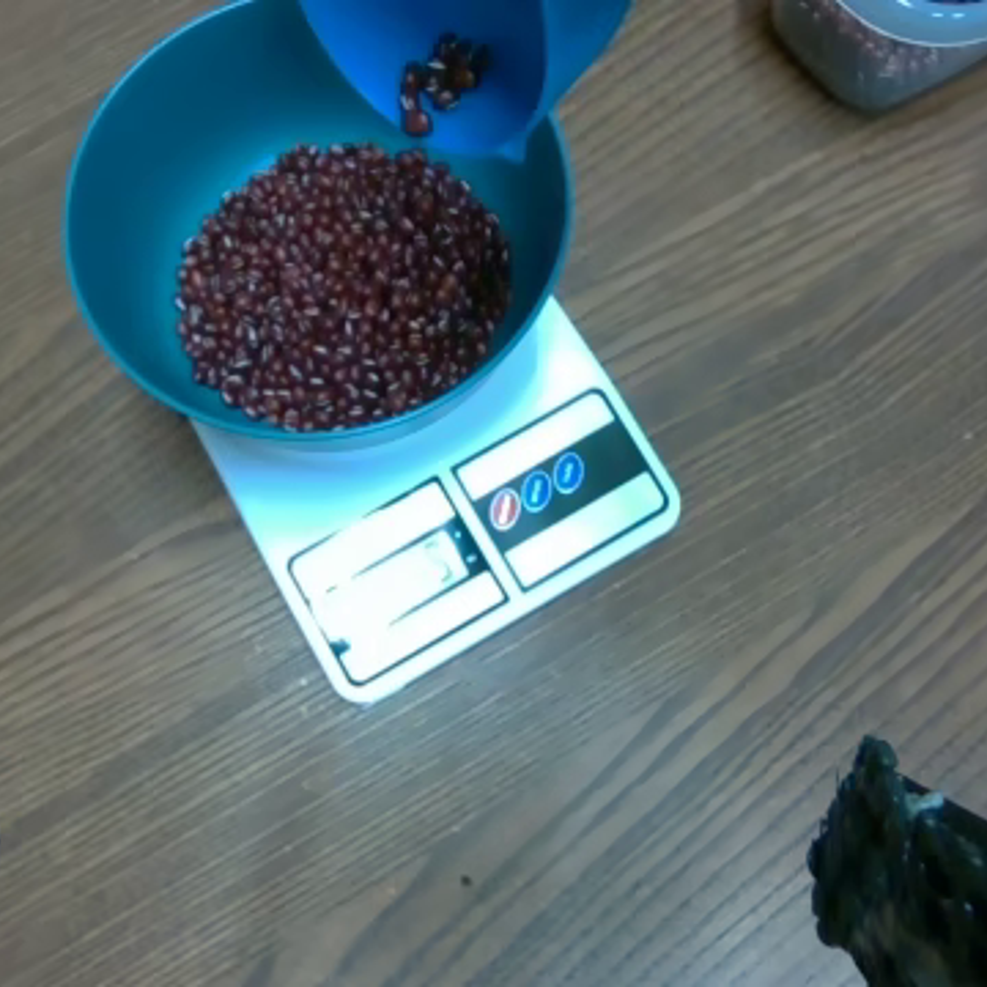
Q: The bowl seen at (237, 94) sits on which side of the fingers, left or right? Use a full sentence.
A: The side of the gripper that the bowl seen at (237, 94) is on is the left.
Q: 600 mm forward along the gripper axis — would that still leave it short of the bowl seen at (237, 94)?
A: No.
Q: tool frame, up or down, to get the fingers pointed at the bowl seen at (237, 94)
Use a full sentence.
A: In gripper coordinates, pointing straight at the bowl seen at (237, 94) requires the gripper to move up.
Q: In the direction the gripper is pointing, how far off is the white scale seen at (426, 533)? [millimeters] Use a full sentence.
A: The fingertips would come level with the white scale seen at (426, 533) after a forward move of 231 mm.
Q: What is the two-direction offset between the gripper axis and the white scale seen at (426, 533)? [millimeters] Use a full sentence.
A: Aligning the claw with the white scale seen at (426, 533) in gripper coordinates takes 2 mm right and 91 mm down.
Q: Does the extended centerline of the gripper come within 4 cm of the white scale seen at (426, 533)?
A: No.
